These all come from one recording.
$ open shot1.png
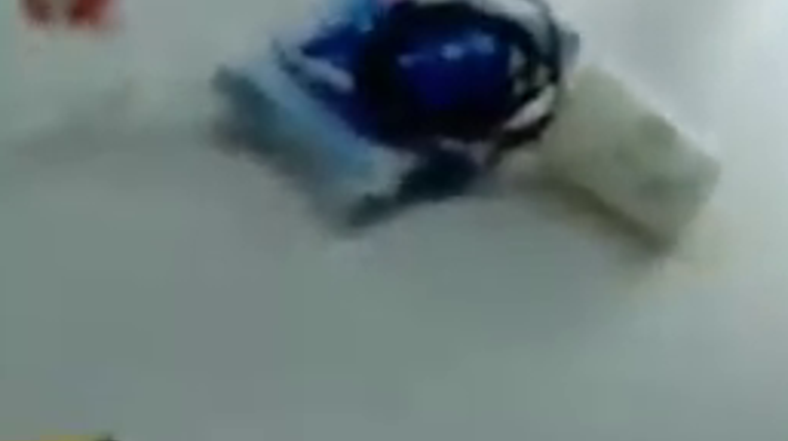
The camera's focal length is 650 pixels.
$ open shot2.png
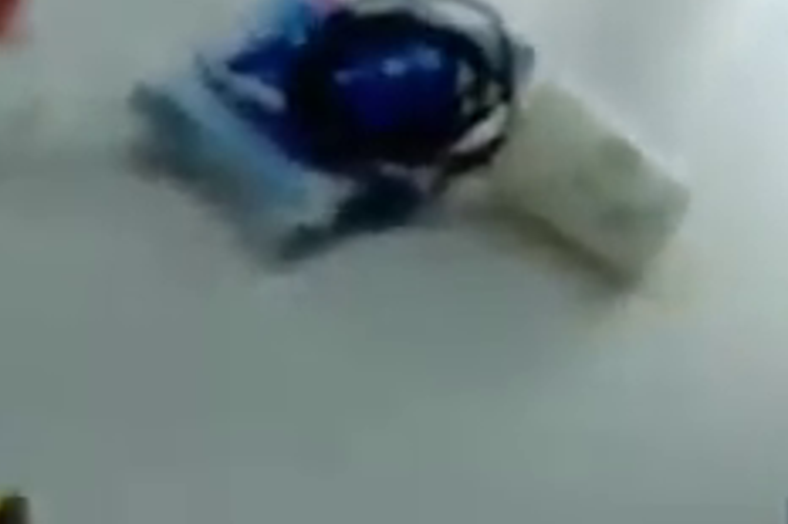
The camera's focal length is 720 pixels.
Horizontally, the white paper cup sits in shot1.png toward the right.
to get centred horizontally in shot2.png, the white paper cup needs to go left.
